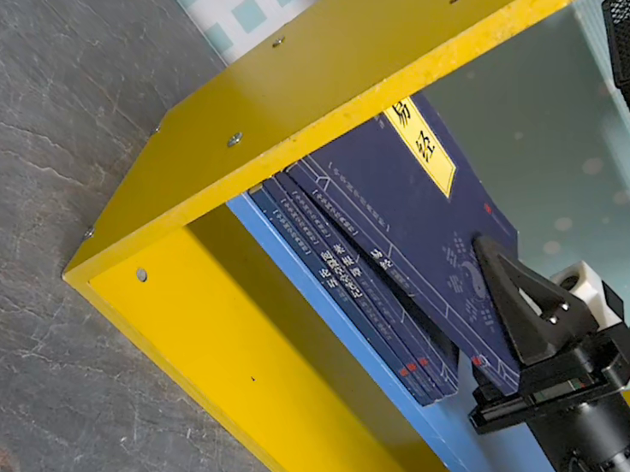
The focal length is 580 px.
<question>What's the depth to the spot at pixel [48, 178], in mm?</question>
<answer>Around 370 millimetres.</answer>
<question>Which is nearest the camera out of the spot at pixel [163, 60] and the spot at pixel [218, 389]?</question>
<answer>The spot at pixel [218, 389].</answer>
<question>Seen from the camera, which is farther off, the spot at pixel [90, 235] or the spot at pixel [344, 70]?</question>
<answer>The spot at pixel [90, 235].</answer>
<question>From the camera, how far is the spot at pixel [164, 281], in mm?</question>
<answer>Around 413 millimetres.</answer>
